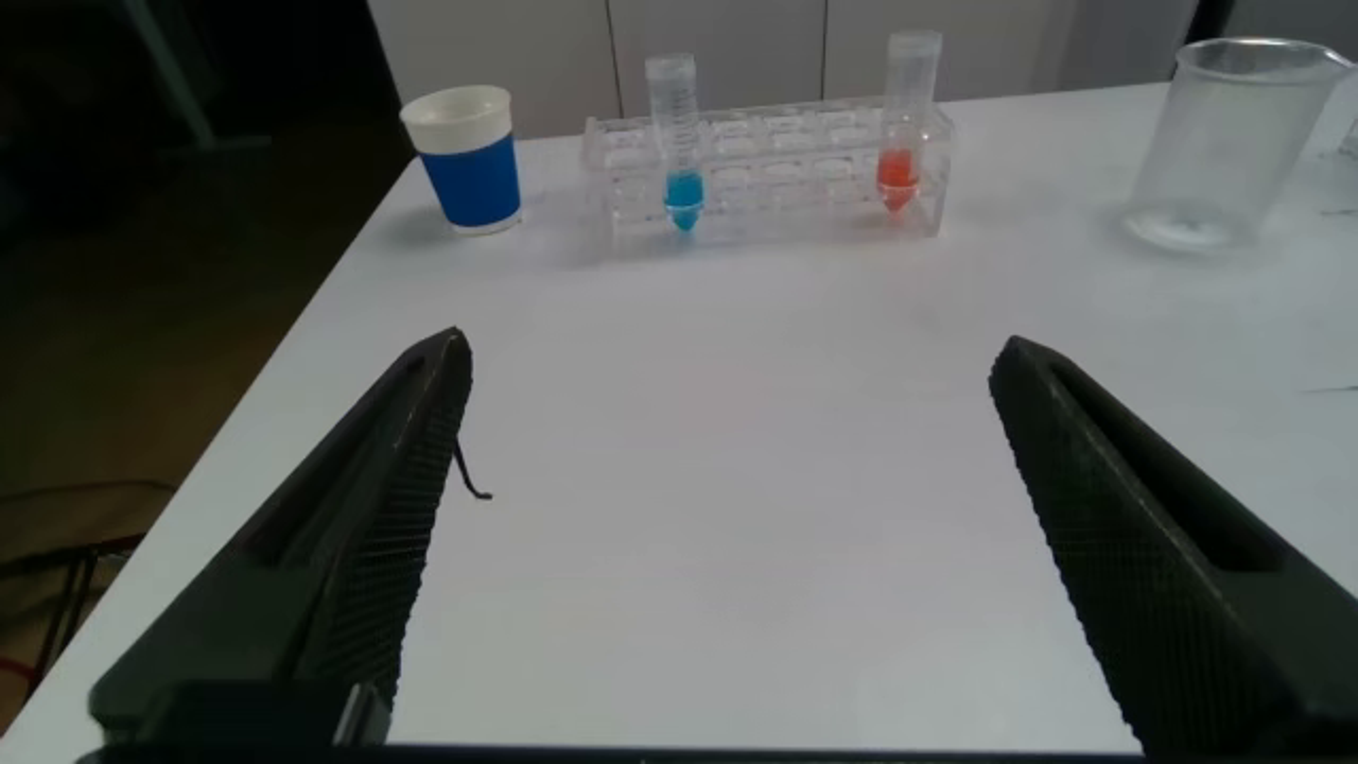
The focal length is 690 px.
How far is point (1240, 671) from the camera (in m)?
0.063
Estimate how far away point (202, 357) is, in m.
1.778
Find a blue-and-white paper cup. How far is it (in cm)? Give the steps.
Location: (459, 126)
Endpoints: (454, 87), (468, 233)
Apparent size = sqrt((468 - 454)**2 + (233 - 87)**2) = 147 px
True size ~ 10.7 cm
Distance from the camera = focal length * true size / apparent size = 690 * 10.7 / 147 = 50.2 cm
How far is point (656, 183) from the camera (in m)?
0.459
